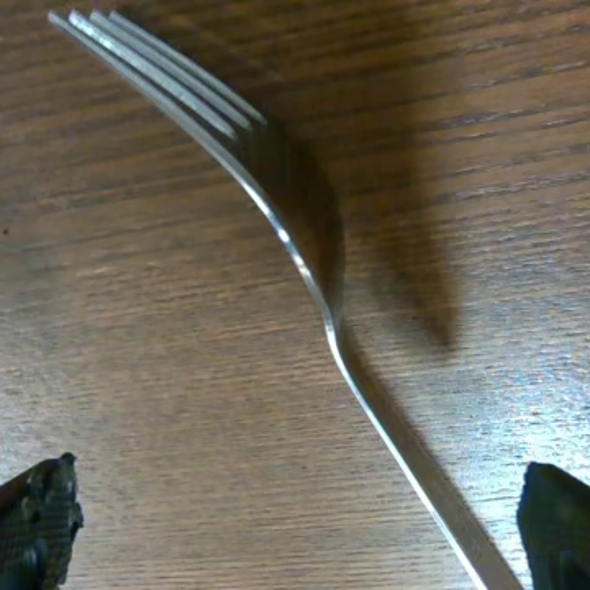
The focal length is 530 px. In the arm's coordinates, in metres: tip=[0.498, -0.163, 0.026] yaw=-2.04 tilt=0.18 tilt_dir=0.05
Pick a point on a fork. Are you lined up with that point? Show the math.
Fork: at (238, 131)
Spot straight below the gripper: (305, 406)
Gap right in the image ≈ -0.012 m
Gap up in the image ≈ 0.061 m
Image right, in the arm's axes = (cos(yaw), sin(yaw)) = (cos(-2.04), sin(-2.04)) = (-0.452, -0.892)
Image up, in the arm's axes = (-sin(yaw), cos(yaw)) = (0.892, -0.452)
Move = gap right × image right + gap up × image up = -0.012 × (-0.452, -0.892) + 0.061 × (0.892, -0.452) = (0.060, -0.017) m
Goal = tip + move = (0.498, -0.163) + (0.060, -0.017) = (0.558, -0.180) m
Length of the move = √(0.060² + (-0.017)²) = 0.062 m
Lined up (within 0.02 m)? 0.062 ≥ 0.02, so no
